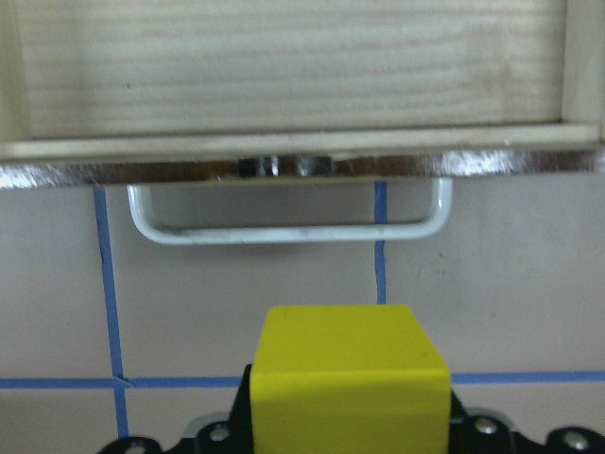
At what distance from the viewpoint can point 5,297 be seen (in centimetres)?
39.4

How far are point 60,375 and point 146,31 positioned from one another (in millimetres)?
321

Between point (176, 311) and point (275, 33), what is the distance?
254 mm

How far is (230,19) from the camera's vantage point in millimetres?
244

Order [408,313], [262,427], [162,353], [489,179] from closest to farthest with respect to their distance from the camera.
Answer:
[262,427]
[408,313]
[489,179]
[162,353]

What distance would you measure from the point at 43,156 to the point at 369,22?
0.193 metres

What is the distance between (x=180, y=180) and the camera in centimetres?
19.1

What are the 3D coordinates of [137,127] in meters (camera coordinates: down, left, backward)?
(-0.059, 0.097, -0.255)

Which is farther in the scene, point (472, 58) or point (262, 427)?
point (472, 58)

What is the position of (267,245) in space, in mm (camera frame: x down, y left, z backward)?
(14, 33, -381)

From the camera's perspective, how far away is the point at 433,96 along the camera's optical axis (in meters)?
0.248

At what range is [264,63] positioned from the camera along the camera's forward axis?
247mm

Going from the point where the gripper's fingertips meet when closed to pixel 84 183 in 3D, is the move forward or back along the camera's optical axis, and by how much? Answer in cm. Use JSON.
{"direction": "forward", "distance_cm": 3.4}

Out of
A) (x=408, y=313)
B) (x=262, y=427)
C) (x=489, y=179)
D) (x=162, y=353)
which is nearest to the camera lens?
(x=262, y=427)

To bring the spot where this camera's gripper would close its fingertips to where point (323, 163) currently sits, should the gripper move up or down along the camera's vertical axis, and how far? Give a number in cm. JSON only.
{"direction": "up", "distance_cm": 8.6}

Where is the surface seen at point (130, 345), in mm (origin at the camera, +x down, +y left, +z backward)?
(106, 157, -396)

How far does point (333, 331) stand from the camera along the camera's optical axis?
0.134 m

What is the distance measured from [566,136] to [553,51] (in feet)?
0.196

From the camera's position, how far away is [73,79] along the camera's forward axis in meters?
0.252

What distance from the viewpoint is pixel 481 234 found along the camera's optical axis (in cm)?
37.2

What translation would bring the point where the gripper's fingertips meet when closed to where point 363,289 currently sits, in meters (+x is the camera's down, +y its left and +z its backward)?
(-0.004, -0.039, -0.223)

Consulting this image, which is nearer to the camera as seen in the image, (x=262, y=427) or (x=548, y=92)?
(x=262, y=427)

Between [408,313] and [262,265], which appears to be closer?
[408,313]

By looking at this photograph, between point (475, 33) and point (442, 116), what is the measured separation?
0.047 metres

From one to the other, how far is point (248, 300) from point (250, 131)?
180 millimetres

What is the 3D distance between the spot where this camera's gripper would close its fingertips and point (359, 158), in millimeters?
92

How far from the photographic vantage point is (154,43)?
0.248 metres
